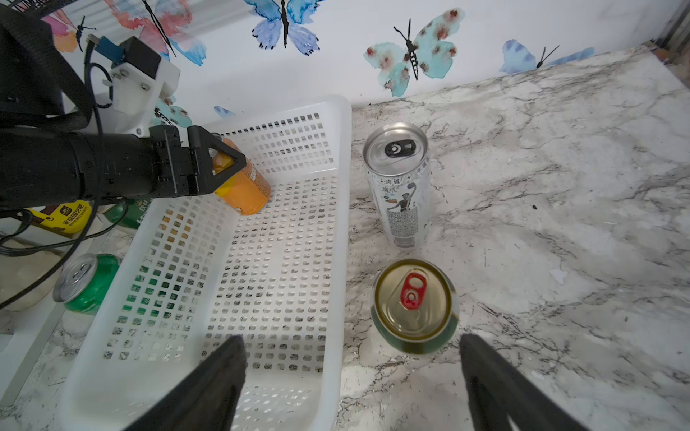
**Is the target, the gold-topped can, left or right of where the fingers are?**
right

**would 0.1m of forward travel leave the gripper short of the gold-topped can**
No.

